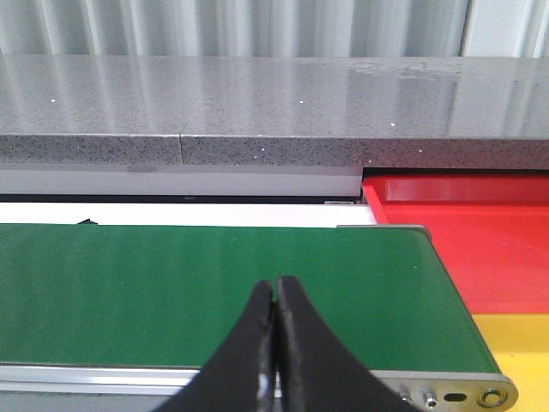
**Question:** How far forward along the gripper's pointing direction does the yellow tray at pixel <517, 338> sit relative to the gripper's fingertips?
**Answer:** About 0.170 m, forward only.

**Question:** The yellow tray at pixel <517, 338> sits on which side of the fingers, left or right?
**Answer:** Confirmed: right.

